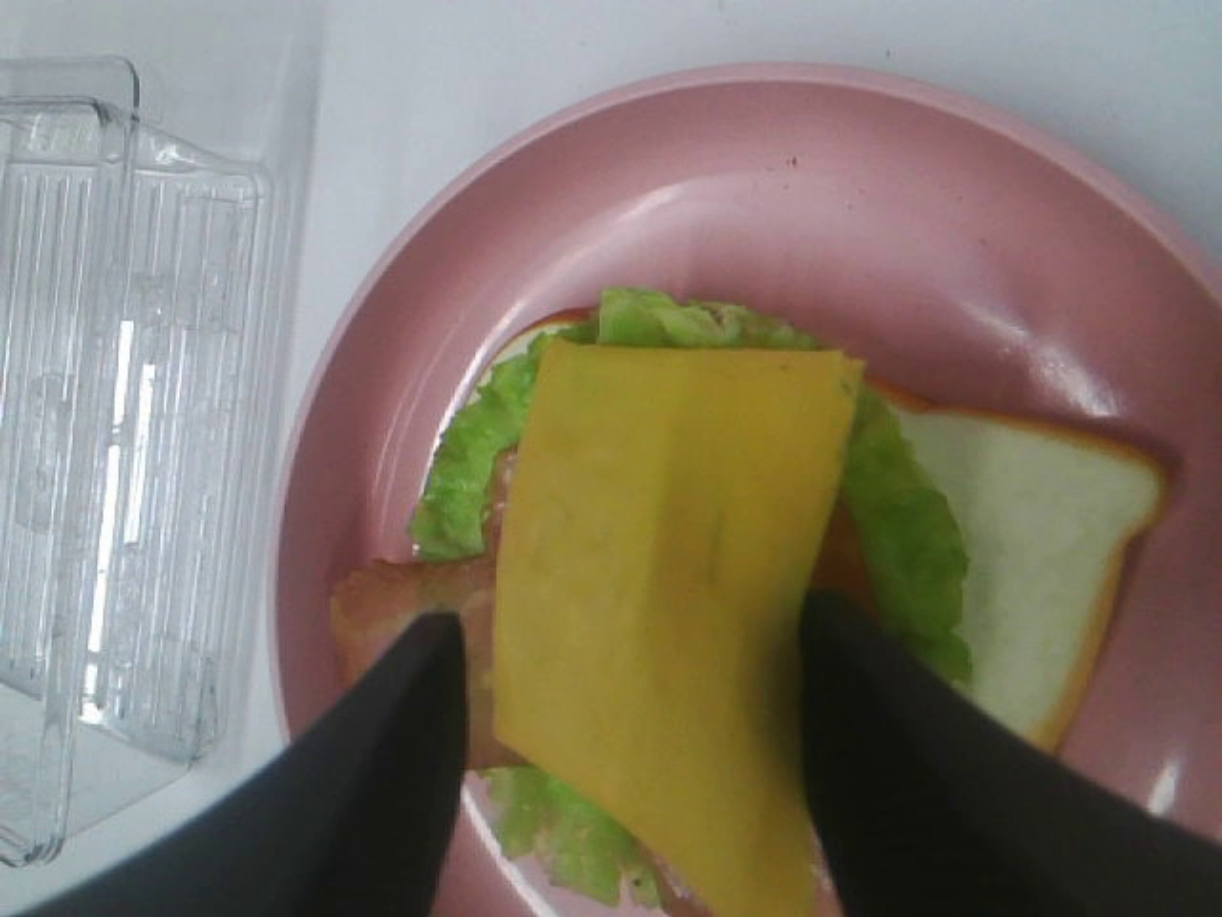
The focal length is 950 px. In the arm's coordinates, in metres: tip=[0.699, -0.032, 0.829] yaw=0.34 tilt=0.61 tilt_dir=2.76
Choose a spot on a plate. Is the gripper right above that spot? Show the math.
Plate: pixel (875, 209)
Where the gripper would land: (793, 585)
Offset right in the image ≈ 0.018 m
Offset up in the image ≈ 0.073 m
Image right, in the arm's axes = (cos(yaw), sin(yaw)) = (cos(0.34), sin(0.34)) = (0.943, 0.333)
Image up, in the arm's axes = (-sin(yaw), cos(yaw)) = (-0.333, 0.943)
Move = offset right × image right + offset up × image up = 0.018 × (0.943, 0.333) + 0.073 × (-0.333, 0.943) = (-0.007, 0.075) m
Goal = tip + move = (0.699, -0.032) + (-0.007, 0.075) = (0.692, 0.043) m
Length of the move = √((-0.007)² + 0.075²) = 0.075 m
Lined up (within 0.02 m)? 0.075 ≥ 0.02, so no
